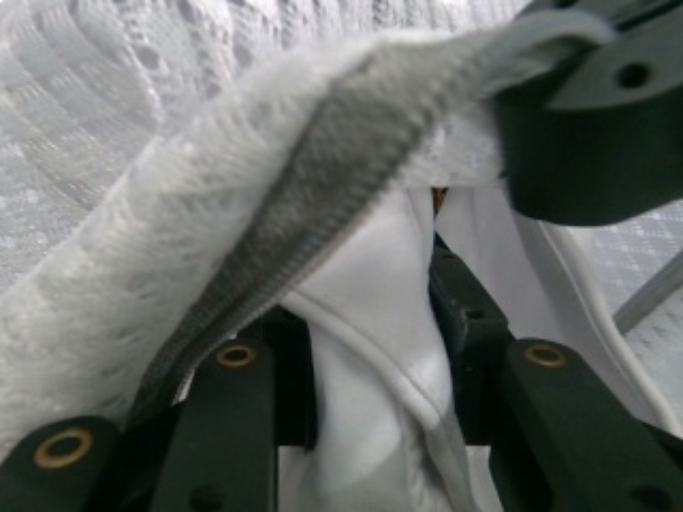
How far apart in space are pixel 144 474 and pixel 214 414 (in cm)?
1.4

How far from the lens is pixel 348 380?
80 millimetres

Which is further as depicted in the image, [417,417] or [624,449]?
[417,417]

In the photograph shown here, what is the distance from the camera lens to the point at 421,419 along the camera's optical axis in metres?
0.079

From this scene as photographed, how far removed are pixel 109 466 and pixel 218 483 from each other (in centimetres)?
1.6

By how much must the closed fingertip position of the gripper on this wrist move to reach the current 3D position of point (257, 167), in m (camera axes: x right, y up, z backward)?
(-0.014, 0.018, 0.058)

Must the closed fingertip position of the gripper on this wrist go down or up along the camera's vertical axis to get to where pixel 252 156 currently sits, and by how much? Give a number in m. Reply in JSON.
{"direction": "up", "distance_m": 0.019}

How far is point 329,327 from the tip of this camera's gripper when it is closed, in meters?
0.036

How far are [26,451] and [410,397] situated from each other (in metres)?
0.056

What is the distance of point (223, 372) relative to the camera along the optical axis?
0.217ft

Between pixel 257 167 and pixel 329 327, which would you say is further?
pixel 329 327

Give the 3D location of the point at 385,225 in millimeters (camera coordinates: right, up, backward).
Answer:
(8, 6, -84)

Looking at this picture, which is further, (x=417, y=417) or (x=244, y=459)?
(x=417, y=417)

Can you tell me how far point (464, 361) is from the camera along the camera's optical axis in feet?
0.266

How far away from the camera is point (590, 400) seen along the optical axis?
6.7cm

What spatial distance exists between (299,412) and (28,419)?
1.60 inches

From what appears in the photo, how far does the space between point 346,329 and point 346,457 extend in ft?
0.068

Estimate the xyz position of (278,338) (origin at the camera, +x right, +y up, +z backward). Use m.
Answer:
(-0.011, -0.014, -0.079)

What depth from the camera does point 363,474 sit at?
0.246ft

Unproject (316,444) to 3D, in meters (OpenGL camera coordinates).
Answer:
(-0.004, -0.032, -0.079)

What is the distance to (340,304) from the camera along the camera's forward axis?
80mm

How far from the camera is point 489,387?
82 millimetres

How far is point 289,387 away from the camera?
0.258 feet
